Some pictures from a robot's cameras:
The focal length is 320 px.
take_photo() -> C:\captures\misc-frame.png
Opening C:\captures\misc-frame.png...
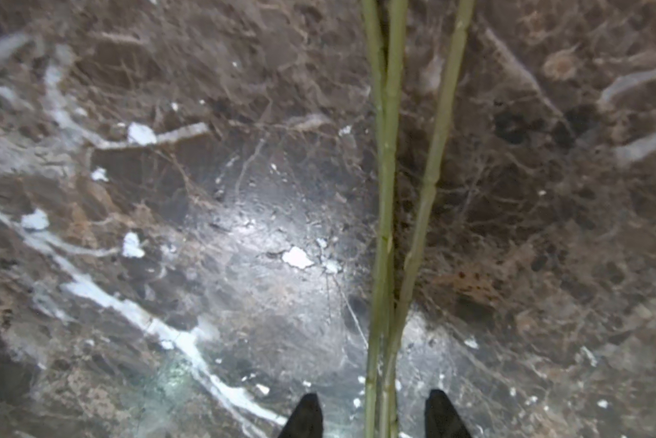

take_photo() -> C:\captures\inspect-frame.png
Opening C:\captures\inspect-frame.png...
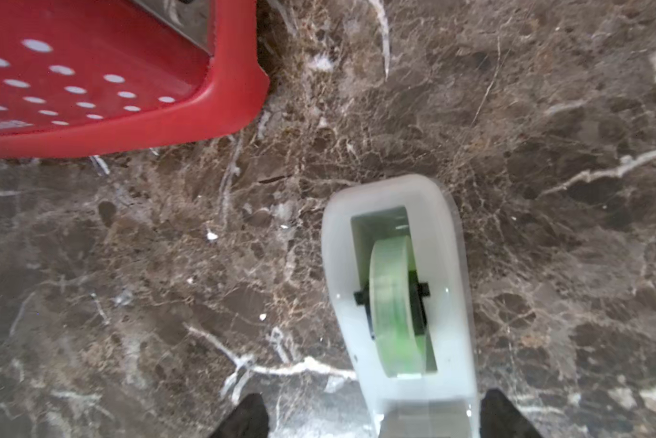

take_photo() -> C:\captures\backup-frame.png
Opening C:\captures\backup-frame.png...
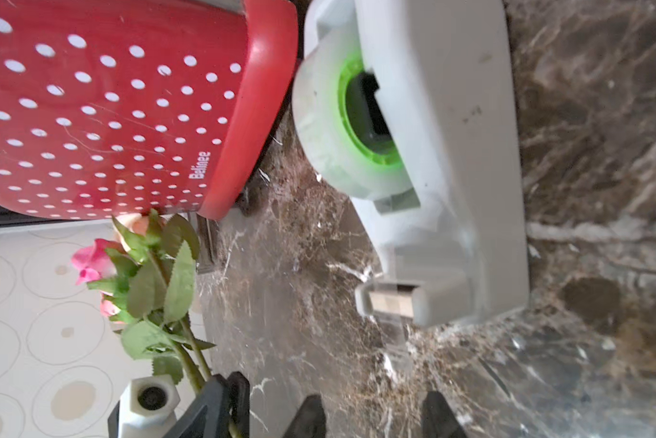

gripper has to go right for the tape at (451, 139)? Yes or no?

Yes

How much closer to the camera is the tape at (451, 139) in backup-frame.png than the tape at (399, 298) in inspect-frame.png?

2 cm

